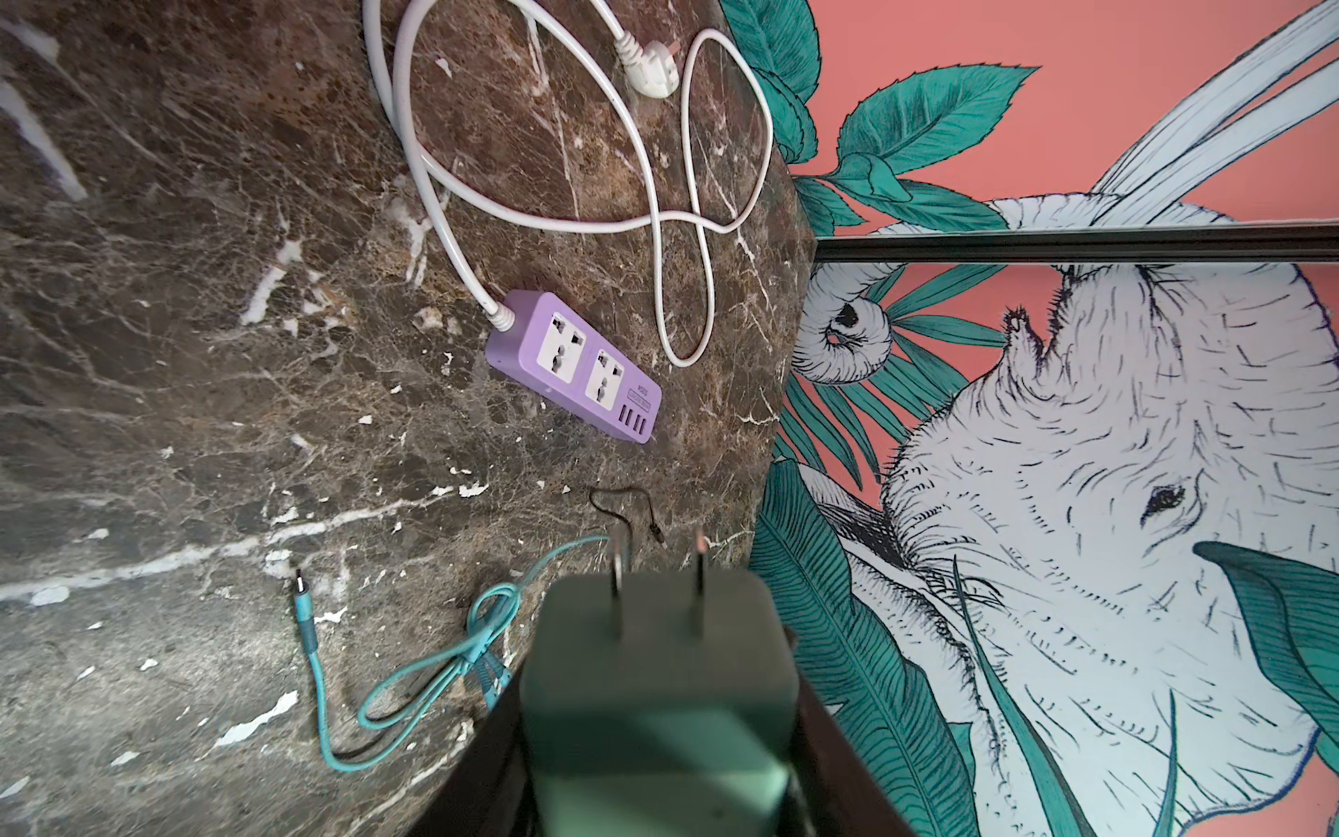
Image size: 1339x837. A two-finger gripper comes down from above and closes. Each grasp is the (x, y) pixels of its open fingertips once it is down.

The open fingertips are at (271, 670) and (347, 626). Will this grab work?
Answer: Yes

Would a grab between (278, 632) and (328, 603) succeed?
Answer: Yes

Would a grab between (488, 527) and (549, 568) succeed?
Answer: No

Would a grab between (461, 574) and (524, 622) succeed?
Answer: Yes

